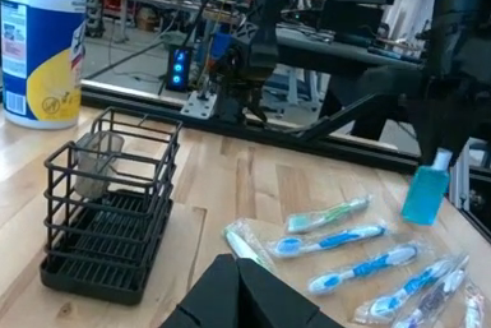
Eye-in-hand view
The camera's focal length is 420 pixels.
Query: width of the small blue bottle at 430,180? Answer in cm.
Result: 3.9
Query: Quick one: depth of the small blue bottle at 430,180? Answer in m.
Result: 0.477
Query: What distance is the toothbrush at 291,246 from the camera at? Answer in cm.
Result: 42.6
